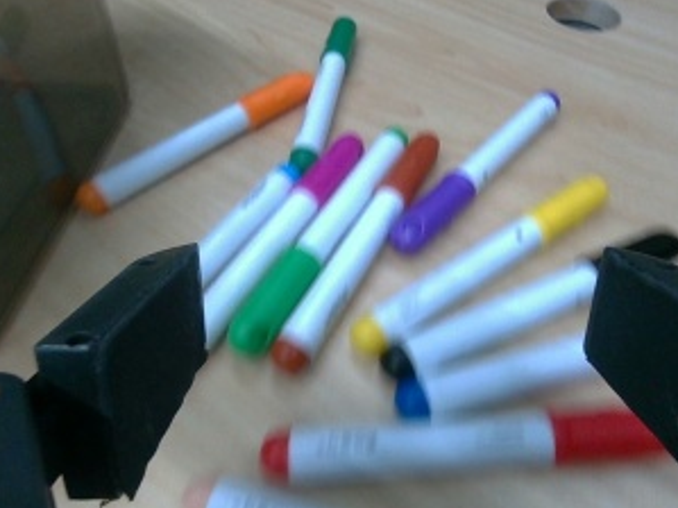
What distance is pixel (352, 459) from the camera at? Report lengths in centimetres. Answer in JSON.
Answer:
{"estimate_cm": 15.0}
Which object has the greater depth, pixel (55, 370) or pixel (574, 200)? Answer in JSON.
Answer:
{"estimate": "pixel (574, 200)"}
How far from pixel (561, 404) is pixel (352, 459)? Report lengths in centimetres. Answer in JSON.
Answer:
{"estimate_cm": 7.8}
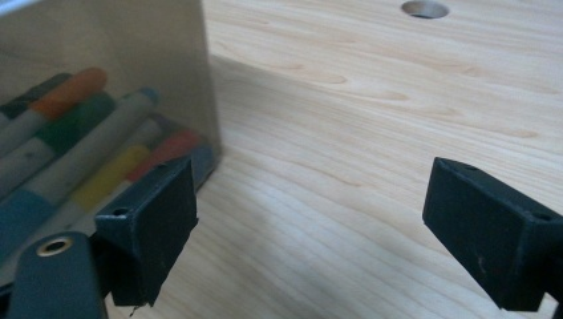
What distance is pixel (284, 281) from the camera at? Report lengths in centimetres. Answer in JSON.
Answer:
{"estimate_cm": 13.8}
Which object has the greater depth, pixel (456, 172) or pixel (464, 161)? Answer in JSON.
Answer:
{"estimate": "pixel (464, 161)"}
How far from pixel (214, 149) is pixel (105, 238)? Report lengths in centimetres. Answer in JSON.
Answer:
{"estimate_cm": 12.0}
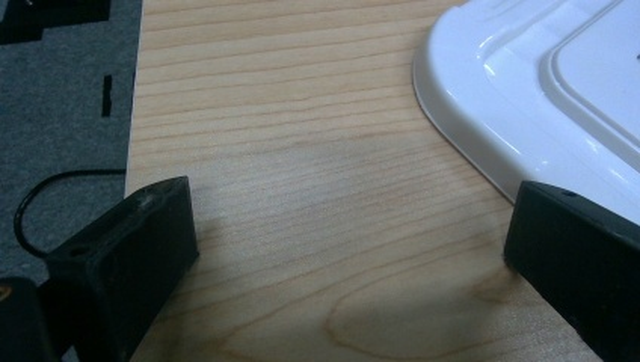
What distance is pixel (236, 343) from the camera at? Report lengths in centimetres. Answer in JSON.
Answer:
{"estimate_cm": 8.9}
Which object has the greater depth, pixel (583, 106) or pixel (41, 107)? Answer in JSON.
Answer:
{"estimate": "pixel (41, 107)"}
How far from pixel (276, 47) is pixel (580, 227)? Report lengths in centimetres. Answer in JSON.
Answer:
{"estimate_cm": 11.7}
